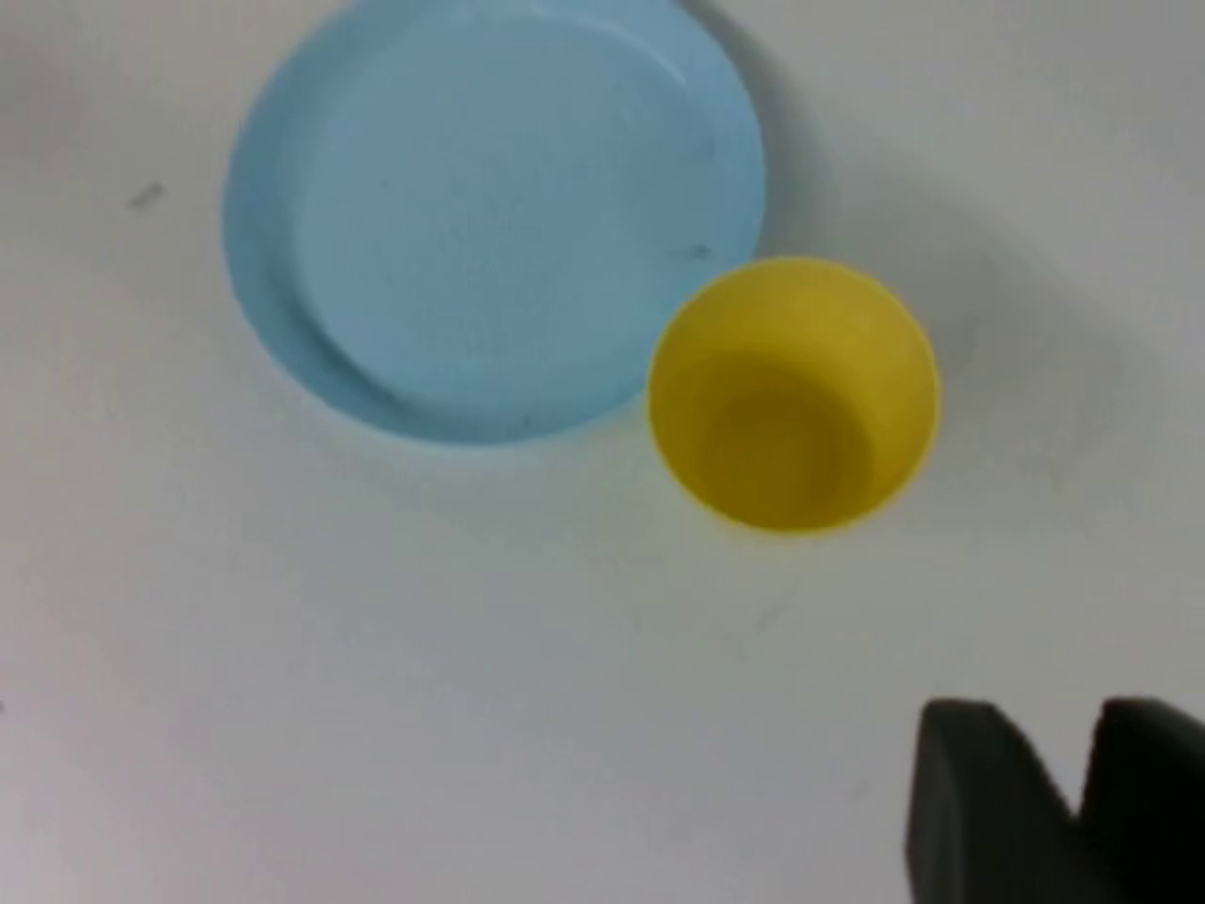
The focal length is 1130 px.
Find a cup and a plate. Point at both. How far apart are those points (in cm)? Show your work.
Cup: at (793, 392), depth: about 38.3 cm
Plate: at (496, 211), depth: about 40.8 cm
Difference across the image: about 12.2 cm
Depth difference = 40.8 - 38.3 = 2.5 cm
Total distance = sqrt(difference across the image^2 + depth difference^2) = sqrt(12.2^2 + 2.5^2) = 12.5 cm
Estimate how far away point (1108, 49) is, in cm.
41.1
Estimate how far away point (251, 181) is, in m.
0.408
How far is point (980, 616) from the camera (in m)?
0.373
